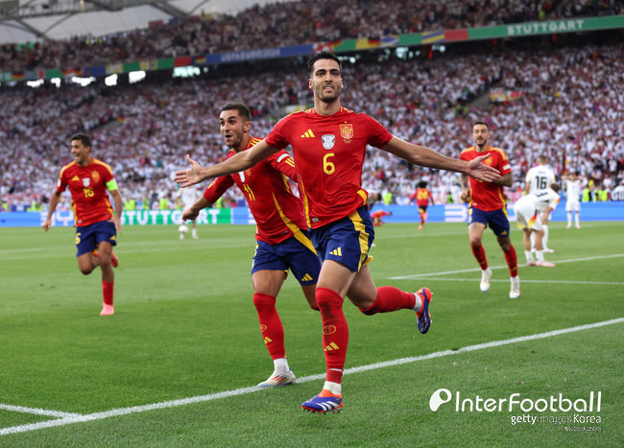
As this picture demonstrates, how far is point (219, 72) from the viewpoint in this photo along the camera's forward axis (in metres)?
56.7

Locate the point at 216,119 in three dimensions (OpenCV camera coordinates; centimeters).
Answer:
(-622, -681, 5278)

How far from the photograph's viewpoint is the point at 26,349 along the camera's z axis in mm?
7793

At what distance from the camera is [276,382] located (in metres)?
5.93

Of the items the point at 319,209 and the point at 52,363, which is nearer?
the point at 319,209

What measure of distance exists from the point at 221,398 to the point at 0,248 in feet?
66.8

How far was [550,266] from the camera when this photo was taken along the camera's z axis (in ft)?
51.1

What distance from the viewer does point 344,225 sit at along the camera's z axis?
5.50m

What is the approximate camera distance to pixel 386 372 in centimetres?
628

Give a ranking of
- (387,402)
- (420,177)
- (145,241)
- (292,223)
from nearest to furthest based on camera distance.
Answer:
(387,402) < (292,223) < (145,241) < (420,177)

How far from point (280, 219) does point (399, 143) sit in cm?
124

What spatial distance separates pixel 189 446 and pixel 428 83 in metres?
44.5

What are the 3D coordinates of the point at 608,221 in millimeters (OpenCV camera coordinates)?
(11945, -116, 32719)

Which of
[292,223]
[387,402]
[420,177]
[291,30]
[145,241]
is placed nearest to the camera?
[387,402]

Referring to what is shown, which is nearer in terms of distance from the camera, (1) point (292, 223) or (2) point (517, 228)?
(1) point (292, 223)

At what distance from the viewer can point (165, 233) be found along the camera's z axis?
31094mm

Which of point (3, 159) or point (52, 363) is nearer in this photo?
point (52, 363)

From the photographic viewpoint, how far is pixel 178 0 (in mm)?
56094

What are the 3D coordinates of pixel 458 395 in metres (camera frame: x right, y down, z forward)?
(0.97, 1.14, 5.38)

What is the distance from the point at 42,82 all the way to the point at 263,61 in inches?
736

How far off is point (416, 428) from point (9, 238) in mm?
28006

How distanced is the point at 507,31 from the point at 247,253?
29.7 m

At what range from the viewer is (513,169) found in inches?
1490
